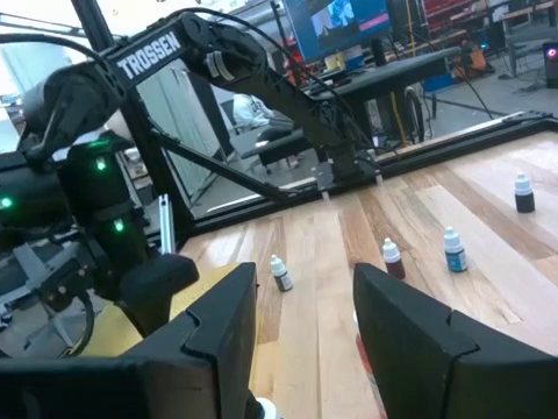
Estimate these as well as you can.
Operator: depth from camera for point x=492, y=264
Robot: roughly 408 mm
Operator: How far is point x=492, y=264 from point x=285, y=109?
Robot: roughly 372 mm
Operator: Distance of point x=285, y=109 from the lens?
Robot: roughly 613 mm
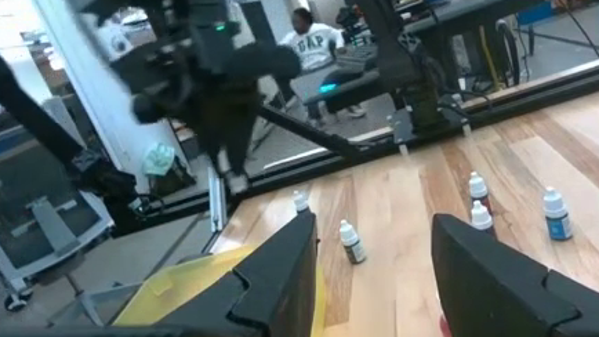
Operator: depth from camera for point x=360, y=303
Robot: roughly 417 mm
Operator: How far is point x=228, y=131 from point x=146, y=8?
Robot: roughly 123 mm
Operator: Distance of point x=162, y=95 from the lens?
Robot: roughly 385 mm
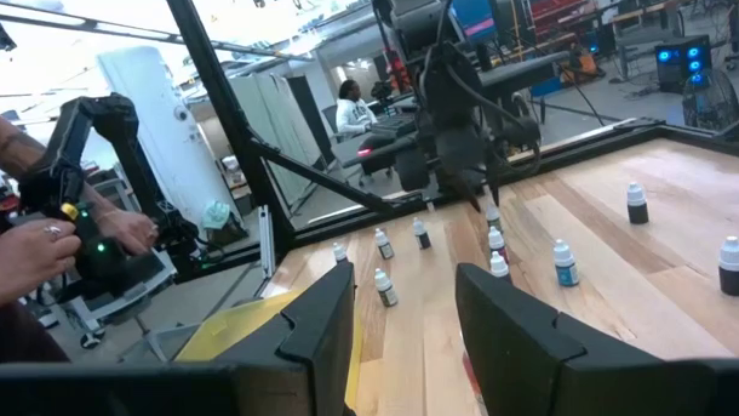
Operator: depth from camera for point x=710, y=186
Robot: roughly 503 mm
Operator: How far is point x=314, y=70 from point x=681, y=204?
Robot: roughly 4367 mm
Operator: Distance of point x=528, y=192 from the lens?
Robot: roughly 685 mm
